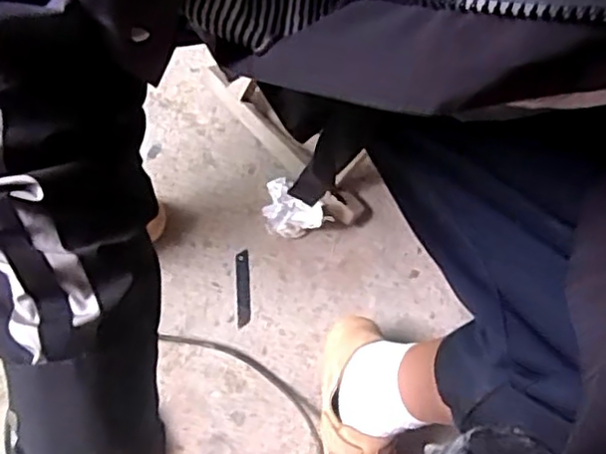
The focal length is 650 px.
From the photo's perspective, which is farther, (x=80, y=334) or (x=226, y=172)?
(x=226, y=172)

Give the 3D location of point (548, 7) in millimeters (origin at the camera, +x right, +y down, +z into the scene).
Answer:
(69, -62, 182)

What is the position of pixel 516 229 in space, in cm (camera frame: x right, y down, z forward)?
(12.9, 0.2, 39.0)

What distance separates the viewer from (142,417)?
0.332 meters

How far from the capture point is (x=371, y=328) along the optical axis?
28.83 inches

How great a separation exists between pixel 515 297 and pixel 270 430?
1.511ft

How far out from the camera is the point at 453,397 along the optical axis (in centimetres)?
51.1

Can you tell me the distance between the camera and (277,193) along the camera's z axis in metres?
0.815

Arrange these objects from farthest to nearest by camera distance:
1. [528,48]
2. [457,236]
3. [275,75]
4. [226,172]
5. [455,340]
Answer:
[226,172], [455,340], [457,236], [275,75], [528,48]

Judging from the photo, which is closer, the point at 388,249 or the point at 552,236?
the point at 552,236

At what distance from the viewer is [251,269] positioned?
830mm

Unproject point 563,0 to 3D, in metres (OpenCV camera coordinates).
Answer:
(0.072, -0.063, 0.179)

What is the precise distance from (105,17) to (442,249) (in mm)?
276

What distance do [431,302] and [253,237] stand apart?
0.239 m

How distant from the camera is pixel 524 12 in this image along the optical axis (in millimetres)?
185

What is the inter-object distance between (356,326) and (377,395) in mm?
99

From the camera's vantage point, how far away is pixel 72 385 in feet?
1.001

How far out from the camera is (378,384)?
667mm

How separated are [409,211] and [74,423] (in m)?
0.267

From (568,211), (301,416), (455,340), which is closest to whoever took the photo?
(568,211)

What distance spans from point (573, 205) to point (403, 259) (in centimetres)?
45.1

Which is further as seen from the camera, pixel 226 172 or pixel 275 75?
pixel 226 172

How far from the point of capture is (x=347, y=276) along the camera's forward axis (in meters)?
0.825
